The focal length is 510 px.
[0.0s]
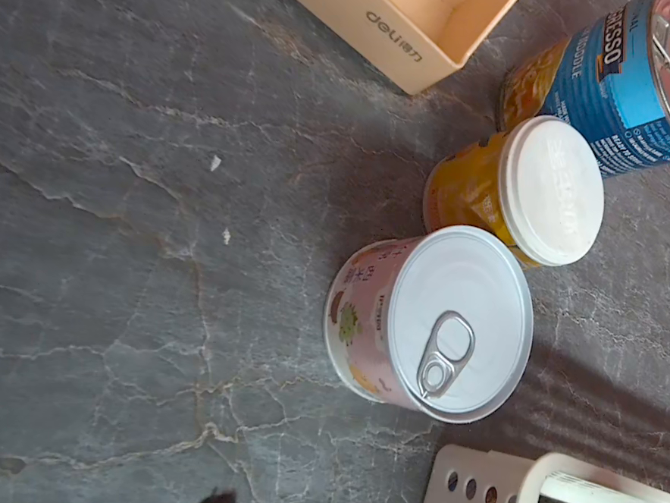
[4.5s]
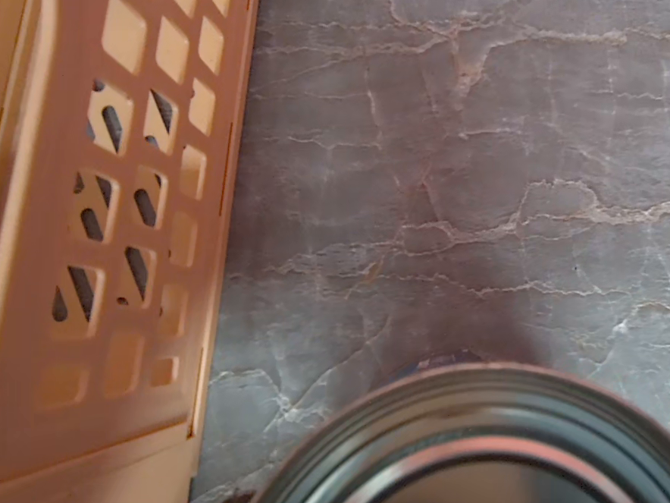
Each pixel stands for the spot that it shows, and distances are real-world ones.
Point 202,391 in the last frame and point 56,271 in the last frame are 8 cm apart.
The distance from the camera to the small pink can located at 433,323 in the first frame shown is 20 cm.
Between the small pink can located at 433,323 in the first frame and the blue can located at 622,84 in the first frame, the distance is 14 cm.
